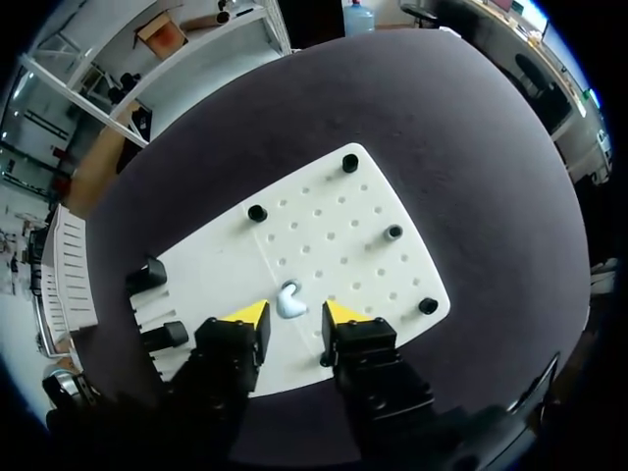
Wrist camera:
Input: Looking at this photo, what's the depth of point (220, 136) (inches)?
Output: 7.8 inches, roughly.
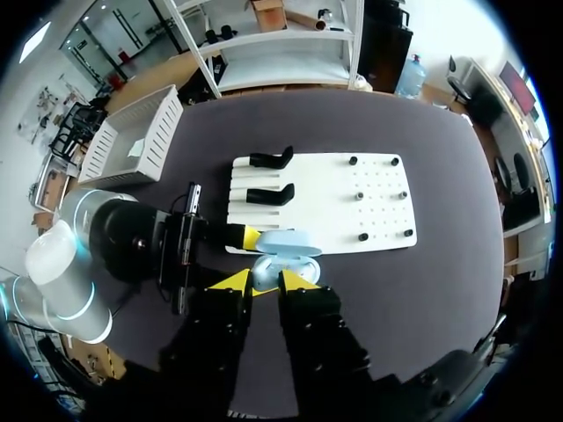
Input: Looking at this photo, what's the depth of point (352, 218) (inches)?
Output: 9.8 inches, roughly.
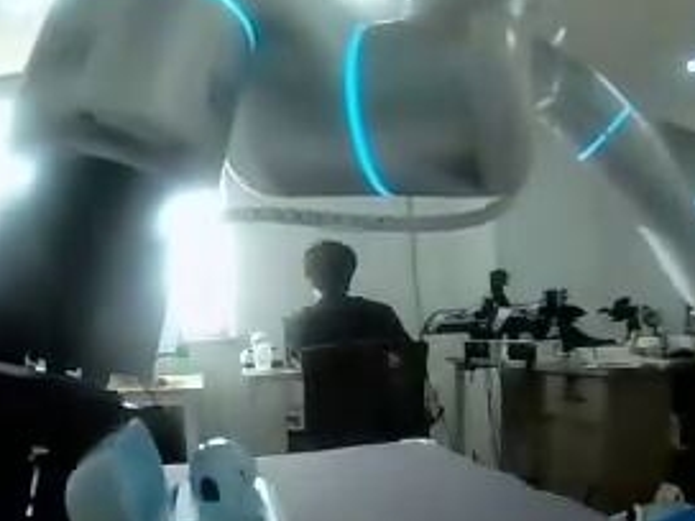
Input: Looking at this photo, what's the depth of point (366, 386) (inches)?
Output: 66.0 inches, roughly.
